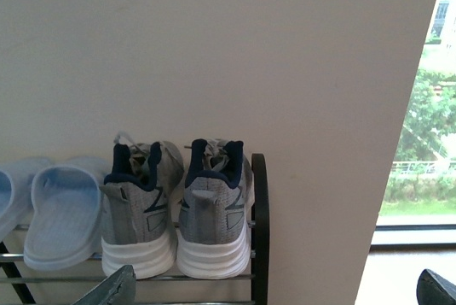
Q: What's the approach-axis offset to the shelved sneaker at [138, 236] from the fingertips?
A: 8.7 inches
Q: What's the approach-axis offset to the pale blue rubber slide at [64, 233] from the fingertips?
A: 9.7 inches
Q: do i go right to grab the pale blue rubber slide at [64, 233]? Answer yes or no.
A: No
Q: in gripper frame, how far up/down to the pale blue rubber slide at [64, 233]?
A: 6.3 inches down
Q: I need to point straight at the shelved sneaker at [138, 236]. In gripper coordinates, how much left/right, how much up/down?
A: 5.0 inches left; 5.7 inches down
